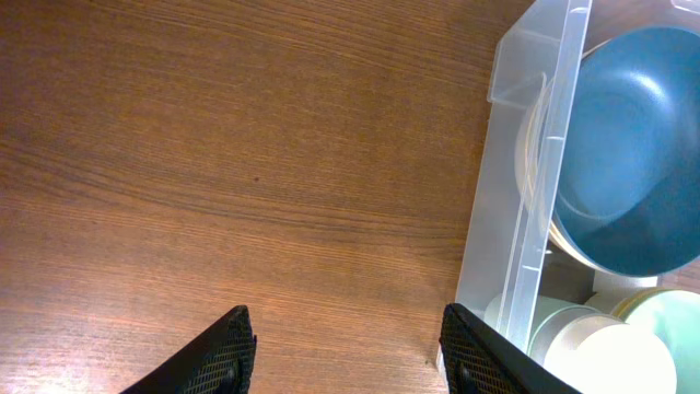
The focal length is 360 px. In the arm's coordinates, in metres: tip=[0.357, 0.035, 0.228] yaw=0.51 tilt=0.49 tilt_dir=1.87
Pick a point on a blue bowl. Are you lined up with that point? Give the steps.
Blue bowl: at (628, 195)
Spot straight below the gripper: (321, 239)
Gap right in the picture ≈ 0.300 m
Gap up in the picture ≈ 0.045 m
Picture right, in the arm's axes = (cos(yaw), sin(yaw)) = (cos(0.51), sin(0.51)) = (0.873, 0.488)
Picture up, in the arm's axes = (-sin(yaw), cos(yaw)) = (-0.488, 0.873)
Move = gap right × picture right + gap up × picture up = 0.300 × (0.873, 0.488) + 0.045 × (-0.488, 0.873) = (0.240, 0.186) m
Goal = tip + move = (0.357, 0.035) + (0.240, 0.186) = (0.597, 0.221) m
Distance to move = √(0.240² + 0.186²) = 0.304 m
Lined up (within 0.02 m)? 0.304 ≥ 0.02, so no
